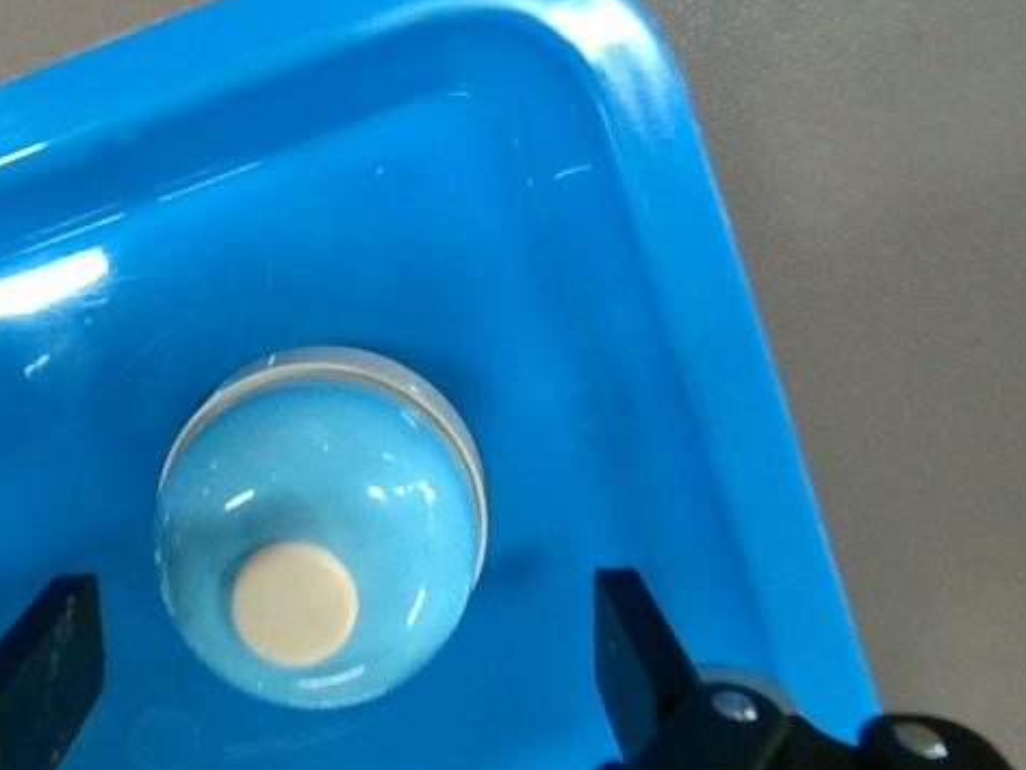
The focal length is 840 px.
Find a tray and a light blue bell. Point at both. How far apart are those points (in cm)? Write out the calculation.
Tray: pixel (658, 126), depth ≈ 12.8 cm
Light blue bell: pixel (324, 528), depth ≈ 13.1 cm
Difference across the image ≈ 8.1 cm
Depth difference = 13.1 − 12.8 = 0.3 cm
Distance = √(difference across the image² + depth difference²) = √(8.1² + 0.3²) = 8.1 cm
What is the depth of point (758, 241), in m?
0.162
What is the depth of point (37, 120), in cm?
13.2
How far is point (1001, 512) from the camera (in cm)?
16.7
